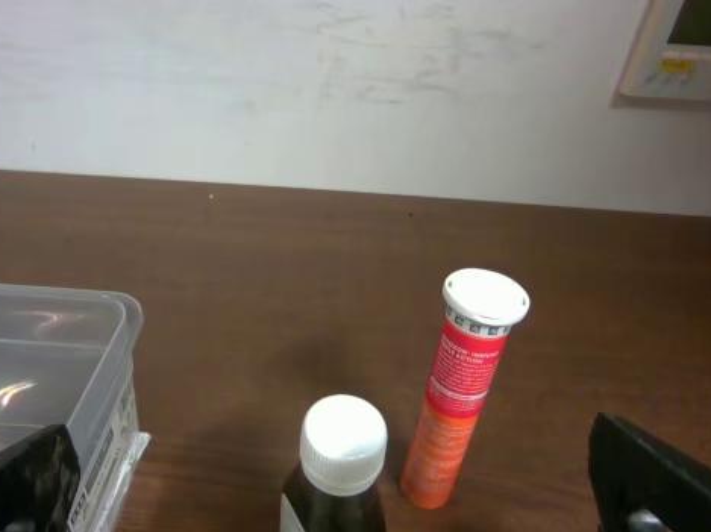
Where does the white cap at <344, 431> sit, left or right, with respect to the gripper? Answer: right
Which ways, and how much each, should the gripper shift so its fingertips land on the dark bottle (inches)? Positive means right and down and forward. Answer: +0.3, +2.9, +1.8
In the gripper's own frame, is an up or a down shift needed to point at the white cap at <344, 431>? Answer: down
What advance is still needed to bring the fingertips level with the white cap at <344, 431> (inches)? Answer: 2.2
